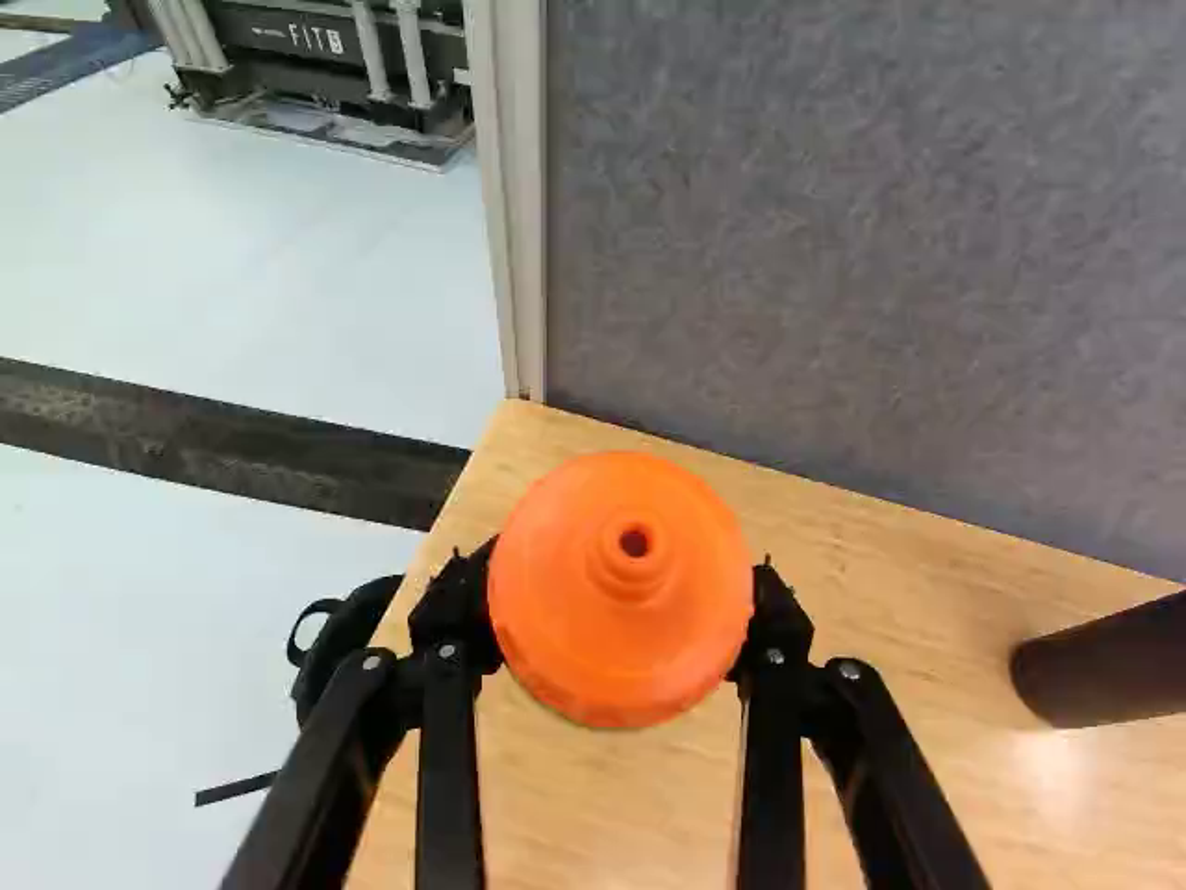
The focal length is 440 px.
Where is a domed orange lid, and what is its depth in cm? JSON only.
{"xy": [619, 594], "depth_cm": 10.2}
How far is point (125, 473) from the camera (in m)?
1.120
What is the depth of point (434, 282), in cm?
165.5
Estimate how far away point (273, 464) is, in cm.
117.2
